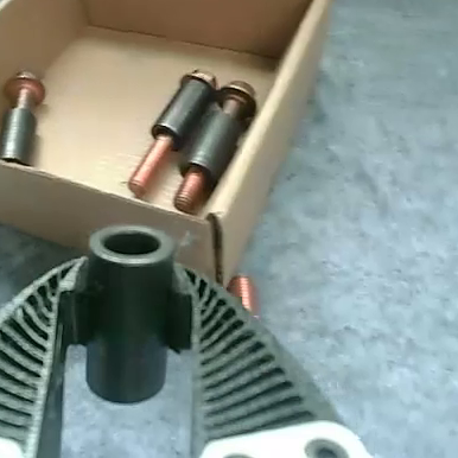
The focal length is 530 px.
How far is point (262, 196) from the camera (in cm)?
22.8
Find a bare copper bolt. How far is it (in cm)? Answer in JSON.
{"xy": [240, 286], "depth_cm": 20.5}
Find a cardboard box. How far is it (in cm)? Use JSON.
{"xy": [112, 25], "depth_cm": 33.0}
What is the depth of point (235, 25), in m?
0.291
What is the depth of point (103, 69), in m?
0.308
